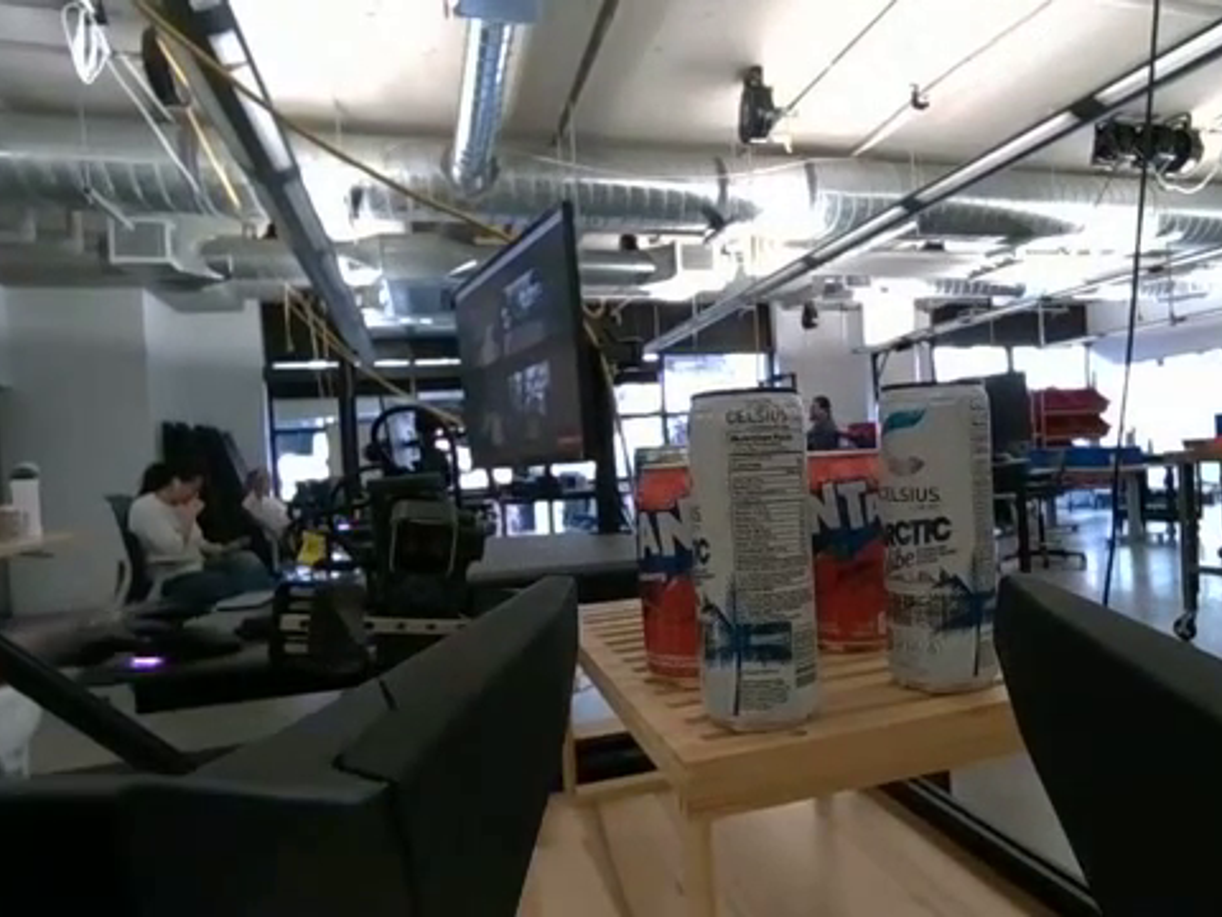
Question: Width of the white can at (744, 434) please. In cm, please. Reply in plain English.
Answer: A gripper closing on the white can at (744, 434) needs an opening of about 5.3cm.

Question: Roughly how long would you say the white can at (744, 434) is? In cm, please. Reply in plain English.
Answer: The overall length of the white can at (744, 434) works out to 15.3cm.

